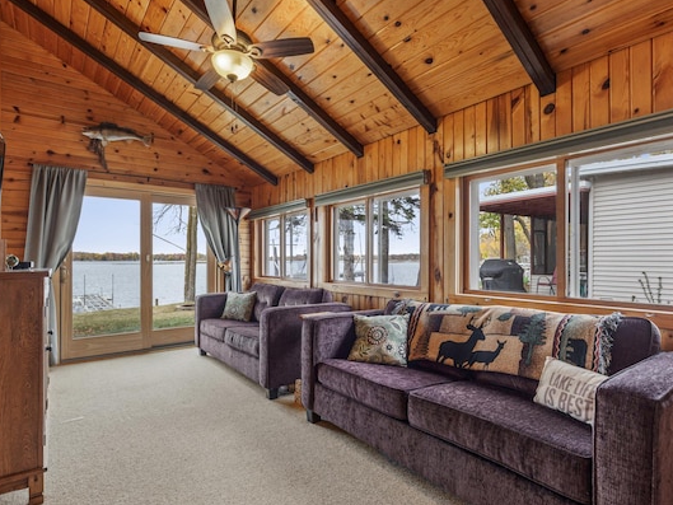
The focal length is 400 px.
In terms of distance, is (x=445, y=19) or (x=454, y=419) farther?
(x=445, y=19)

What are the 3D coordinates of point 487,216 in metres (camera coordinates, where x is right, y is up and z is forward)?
(1.21, 0.29, 3.23)

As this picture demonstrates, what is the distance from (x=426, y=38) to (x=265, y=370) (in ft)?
8.98

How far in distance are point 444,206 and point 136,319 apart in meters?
3.97

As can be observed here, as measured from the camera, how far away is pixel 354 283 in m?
4.28

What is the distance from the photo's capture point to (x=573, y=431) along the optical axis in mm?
1684

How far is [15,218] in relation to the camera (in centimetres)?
419

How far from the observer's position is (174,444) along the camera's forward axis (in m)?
2.49

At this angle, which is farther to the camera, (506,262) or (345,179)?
(345,179)

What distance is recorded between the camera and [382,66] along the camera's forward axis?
287cm

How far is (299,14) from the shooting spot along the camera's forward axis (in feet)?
9.17

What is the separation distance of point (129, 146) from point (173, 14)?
7.10 feet

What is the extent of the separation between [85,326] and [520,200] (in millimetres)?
4780

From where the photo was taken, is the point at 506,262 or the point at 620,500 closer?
the point at 620,500

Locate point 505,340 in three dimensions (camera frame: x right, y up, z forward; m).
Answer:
(0.98, -0.51, 2.34)

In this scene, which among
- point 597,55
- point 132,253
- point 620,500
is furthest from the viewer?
point 132,253

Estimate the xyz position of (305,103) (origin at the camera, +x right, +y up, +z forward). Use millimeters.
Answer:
(-277, 1331, 3553)

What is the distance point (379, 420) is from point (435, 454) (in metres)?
0.40

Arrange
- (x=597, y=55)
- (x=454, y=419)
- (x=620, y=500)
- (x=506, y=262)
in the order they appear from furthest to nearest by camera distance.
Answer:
1. (x=506, y=262)
2. (x=597, y=55)
3. (x=454, y=419)
4. (x=620, y=500)

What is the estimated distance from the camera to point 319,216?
461 cm

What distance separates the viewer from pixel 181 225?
533 cm

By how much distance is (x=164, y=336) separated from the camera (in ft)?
16.8

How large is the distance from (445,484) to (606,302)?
1.43m
